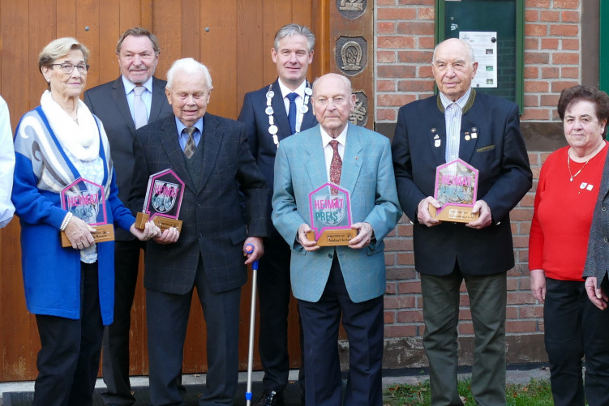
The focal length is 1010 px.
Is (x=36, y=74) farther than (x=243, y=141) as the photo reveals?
Yes

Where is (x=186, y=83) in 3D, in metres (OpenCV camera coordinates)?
(-0.64, -0.65, 5.51)

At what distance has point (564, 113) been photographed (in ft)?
17.7

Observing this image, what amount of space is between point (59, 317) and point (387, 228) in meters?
1.80

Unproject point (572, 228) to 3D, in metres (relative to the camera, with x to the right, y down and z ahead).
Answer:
(1.43, 0.14, 5.34)

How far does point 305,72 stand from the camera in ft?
20.3

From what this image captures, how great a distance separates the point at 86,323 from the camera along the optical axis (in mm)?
5196

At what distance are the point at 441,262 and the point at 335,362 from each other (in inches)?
32.6

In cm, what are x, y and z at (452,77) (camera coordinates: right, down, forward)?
(81, -69, 552)

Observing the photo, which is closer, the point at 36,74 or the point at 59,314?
the point at 59,314

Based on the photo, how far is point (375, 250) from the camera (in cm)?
561

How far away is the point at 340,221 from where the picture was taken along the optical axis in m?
5.43

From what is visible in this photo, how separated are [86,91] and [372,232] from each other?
2077mm

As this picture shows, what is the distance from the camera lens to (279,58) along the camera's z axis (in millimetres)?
6166

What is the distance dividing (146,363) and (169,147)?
2.07 meters

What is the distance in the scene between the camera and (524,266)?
23.9ft

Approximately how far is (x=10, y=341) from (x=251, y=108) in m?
2.36

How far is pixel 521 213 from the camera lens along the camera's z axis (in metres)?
7.26

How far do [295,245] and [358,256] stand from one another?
1.19ft

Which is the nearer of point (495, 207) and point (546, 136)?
point (495, 207)

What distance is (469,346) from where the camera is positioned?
7.20 metres
